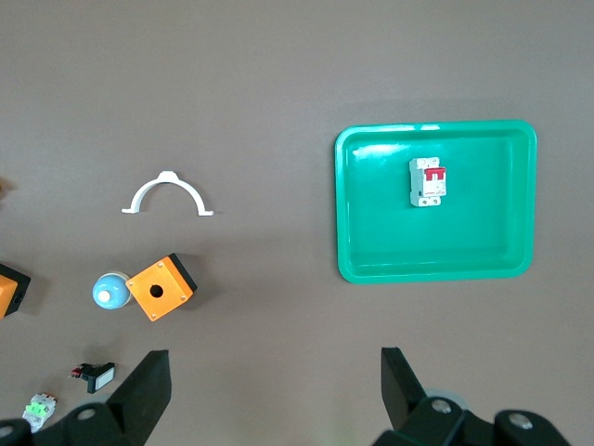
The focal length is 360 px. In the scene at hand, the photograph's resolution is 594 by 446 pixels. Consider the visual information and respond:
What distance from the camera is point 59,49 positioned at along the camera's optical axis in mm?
587

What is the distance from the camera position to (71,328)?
0.648m

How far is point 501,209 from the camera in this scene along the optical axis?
62.2cm

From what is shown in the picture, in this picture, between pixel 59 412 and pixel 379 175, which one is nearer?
pixel 379 175

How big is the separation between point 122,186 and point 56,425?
0.577 metres

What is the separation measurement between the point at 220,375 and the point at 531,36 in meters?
0.794

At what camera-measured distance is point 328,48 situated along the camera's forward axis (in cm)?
58.8

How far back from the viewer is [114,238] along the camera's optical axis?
0.627 metres

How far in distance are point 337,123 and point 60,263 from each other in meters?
0.544

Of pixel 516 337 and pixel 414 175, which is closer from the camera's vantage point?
pixel 414 175

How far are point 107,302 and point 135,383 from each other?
1.810ft

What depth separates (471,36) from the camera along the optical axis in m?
0.586

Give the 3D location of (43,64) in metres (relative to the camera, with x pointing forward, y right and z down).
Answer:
(0.590, -0.424, -0.265)

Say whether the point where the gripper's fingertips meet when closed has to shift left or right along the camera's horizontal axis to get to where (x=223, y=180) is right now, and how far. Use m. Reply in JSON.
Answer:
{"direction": "left", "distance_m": 0.119}

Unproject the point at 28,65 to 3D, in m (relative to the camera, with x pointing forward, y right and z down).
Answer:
(0.590, -0.449, -0.263)

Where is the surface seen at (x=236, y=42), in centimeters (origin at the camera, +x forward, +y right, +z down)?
(58.6, -10.4, -29.9)

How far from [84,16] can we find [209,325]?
559 mm

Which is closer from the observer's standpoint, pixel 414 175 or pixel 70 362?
pixel 414 175

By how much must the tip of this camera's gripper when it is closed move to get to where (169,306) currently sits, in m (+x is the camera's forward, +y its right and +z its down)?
(0.409, -0.197, 0.071)

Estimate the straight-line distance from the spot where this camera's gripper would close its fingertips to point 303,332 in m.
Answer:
0.505

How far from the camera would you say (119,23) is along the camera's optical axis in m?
0.582

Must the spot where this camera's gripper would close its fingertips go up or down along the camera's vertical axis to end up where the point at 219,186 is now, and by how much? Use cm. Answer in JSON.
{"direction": "up", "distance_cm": 12.5}

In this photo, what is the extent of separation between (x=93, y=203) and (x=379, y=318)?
1.779 feet

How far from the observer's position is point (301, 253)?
632 mm

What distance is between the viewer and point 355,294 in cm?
64.1
